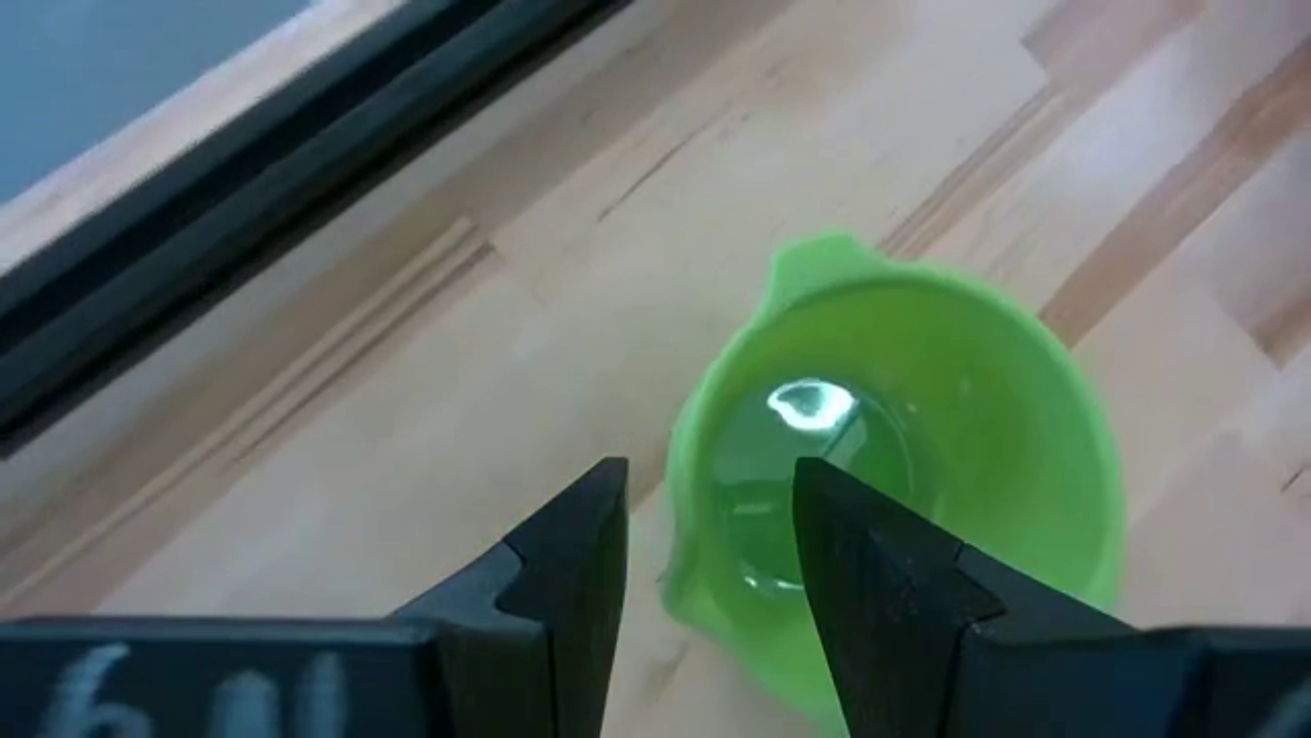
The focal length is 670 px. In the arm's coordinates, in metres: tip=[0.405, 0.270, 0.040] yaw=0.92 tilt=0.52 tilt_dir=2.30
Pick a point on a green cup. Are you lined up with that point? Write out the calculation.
Green cup: at (890, 372)
Where the gripper would land: (721, 490)
Offset right in the picture ≈ 0.044 m
Offset up in the picture ≈ 0.025 m
Picture right, in the arm's axes = (cos(yaw), sin(yaw)) = (cos(0.92), sin(0.92)) = (0.606, 0.796)
Picture up, in the arm's axes = (-sin(yaw), cos(yaw)) = (-0.796, 0.606)
Move = offset right × picture right + offset up × picture up = 0.044 × (0.606, 0.796) + 0.025 × (-0.796, 0.606) = (0.007, 0.050) m
New position = tip + move = (0.405, 0.270) + (0.007, 0.050) = (0.412, 0.320) m
Distance to move = √(0.007² + 0.050²) = 0.050 m
Lined up (within 0.02 m)? 0.050 ≥ 0.02, so no
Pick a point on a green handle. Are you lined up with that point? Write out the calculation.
Green handle: at (826, 263)
Where the gripper would land: (721, 490)
Offset right in the picture ≈ 0.019 m
Offset up in the picture ≈ 0.038 m
Picture right, in the arm's axes = (cos(yaw), sin(yaw)) = (cos(0.92), sin(0.92)) = (0.606, 0.796)
Picture up, in the arm's axes = (-sin(yaw), cos(yaw)) = (-0.796, 0.606)
Move = offset right × picture right + offset up × picture up = 0.019 × (0.606, 0.796) + 0.038 × (-0.796, 0.606) = (-0.019, 0.038) m
New position = tip + move = (0.405, 0.270) + (-0.019, 0.038) = (0.386, 0.308) m
Distance to move = √((-0.019)² + 0.038²) = 0.042 m
Lined up (within 0.02 m)? 0.042 ≥ 0.02, so no
